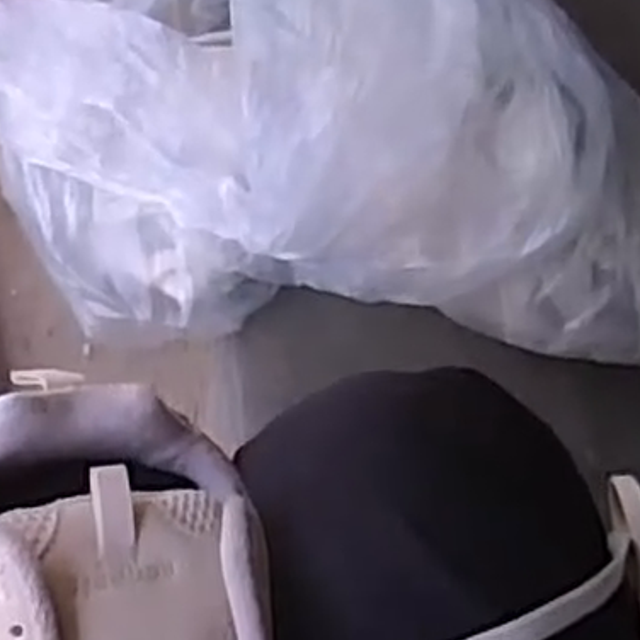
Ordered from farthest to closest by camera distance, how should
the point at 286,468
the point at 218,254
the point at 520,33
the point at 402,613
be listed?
the point at 218,254
the point at 520,33
the point at 286,468
the point at 402,613

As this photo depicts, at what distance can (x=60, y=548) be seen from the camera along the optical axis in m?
0.334

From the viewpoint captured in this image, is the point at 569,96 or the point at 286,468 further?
the point at 569,96

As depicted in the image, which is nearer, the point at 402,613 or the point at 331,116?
the point at 402,613

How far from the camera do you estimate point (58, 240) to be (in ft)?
2.686

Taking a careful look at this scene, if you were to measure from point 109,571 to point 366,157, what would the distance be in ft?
1.185

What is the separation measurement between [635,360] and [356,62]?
0.290 m

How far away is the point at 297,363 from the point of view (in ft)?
2.810

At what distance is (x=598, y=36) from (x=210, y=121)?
41.8 centimetres

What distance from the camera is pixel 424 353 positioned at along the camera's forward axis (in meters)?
0.862

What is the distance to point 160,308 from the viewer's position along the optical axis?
0.803 metres

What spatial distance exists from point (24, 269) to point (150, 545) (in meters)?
0.569

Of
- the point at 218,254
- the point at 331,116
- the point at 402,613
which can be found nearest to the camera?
the point at 402,613

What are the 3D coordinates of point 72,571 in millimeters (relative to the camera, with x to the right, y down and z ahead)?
(-70, 71, 331)

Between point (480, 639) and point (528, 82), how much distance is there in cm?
42.9

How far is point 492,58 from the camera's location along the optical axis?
70.4 centimetres

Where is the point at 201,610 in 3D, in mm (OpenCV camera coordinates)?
(-34, 83, 342)

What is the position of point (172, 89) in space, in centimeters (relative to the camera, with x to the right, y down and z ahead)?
(-9.3, -14.6, 72.9)

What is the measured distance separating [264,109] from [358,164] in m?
0.081

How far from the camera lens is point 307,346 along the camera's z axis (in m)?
0.861

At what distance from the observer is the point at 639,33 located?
0.998 meters

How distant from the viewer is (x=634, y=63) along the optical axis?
985 mm

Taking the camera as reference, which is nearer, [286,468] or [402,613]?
[402,613]
